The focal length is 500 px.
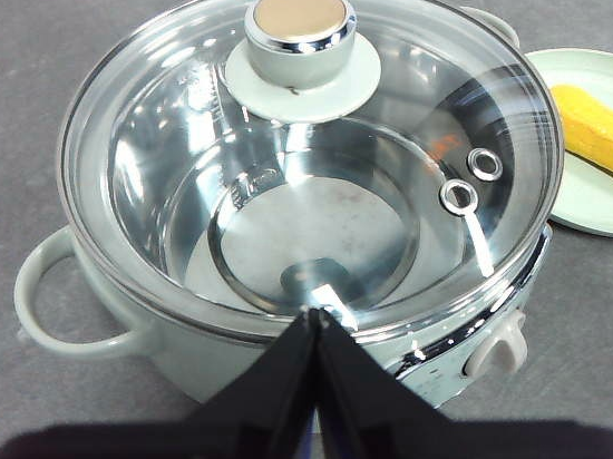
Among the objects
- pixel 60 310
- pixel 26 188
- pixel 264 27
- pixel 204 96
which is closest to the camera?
pixel 264 27

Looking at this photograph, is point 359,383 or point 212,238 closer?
point 359,383

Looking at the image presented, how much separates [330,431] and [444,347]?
10.7 cm

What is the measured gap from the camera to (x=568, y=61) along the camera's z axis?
459 mm

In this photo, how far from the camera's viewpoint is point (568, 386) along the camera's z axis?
1.025 feet

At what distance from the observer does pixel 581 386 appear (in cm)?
31.2

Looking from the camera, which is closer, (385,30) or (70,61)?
(385,30)

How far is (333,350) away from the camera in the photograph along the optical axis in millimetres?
105

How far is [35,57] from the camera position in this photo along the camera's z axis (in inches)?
20.29

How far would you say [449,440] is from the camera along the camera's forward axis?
2.15 inches

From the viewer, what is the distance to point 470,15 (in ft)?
0.916

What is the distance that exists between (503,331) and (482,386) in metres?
0.116

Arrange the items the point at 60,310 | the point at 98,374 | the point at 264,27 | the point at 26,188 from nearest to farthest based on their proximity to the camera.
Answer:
the point at 264,27
the point at 98,374
the point at 60,310
the point at 26,188

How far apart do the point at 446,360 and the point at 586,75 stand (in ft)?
1.225

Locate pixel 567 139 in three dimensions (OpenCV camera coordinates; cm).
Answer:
(20.7, -7.1, 40.0)

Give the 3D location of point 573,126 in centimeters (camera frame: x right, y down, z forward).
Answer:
(20.7, -8.0, 39.1)

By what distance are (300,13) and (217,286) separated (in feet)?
0.443

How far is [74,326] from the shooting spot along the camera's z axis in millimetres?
348

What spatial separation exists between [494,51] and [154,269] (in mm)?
205

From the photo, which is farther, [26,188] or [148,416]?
[26,188]

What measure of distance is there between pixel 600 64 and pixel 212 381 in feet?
1.445

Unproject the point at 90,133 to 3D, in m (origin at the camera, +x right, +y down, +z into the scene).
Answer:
(-0.112, -0.050, 0.264)

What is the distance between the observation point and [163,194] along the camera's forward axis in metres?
0.280
